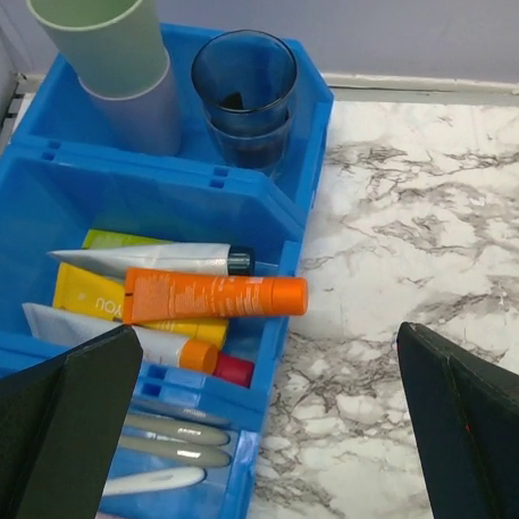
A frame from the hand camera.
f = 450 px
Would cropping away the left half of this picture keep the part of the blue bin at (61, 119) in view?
no
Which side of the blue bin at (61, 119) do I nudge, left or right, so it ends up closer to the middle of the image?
left
